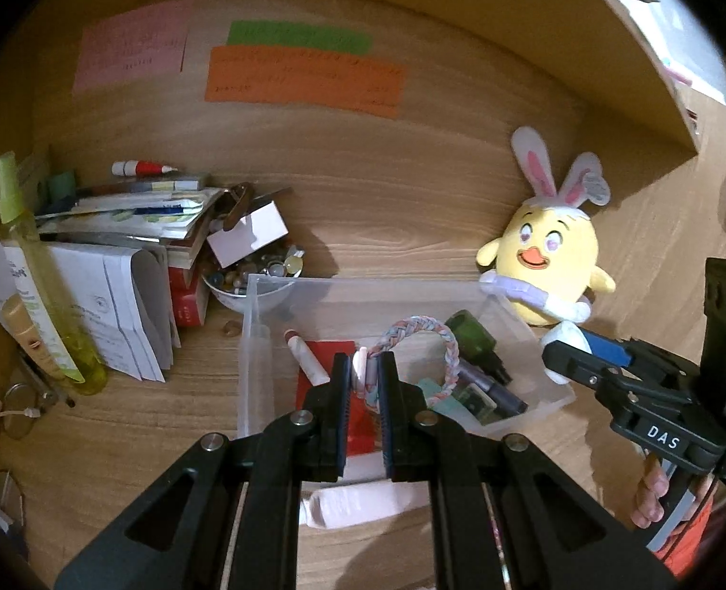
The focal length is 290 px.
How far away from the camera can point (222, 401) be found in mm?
221

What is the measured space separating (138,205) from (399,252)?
1.071 feet

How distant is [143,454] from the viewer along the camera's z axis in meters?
0.158

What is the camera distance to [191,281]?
0.242 metres

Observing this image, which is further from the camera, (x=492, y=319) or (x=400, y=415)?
(x=492, y=319)

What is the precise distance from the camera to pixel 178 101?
20.4cm

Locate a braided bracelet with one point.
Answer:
[449, 356]

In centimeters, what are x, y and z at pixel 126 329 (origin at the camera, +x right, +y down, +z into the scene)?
(-18.1, 2.8, 16.9)

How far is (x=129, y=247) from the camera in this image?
5.92 inches

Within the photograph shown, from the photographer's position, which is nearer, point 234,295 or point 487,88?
point 234,295

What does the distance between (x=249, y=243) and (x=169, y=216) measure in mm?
87

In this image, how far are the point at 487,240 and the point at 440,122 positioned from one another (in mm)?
212

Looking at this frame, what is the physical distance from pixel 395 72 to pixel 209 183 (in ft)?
0.779

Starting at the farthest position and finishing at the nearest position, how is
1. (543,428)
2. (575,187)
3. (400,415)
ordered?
(575,187) → (543,428) → (400,415)

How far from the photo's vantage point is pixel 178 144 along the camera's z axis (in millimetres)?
233

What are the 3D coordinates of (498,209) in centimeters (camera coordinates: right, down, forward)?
(20.8, -13.1, 40.2)

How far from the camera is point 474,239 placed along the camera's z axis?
0.429 m

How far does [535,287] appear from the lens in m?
0.318
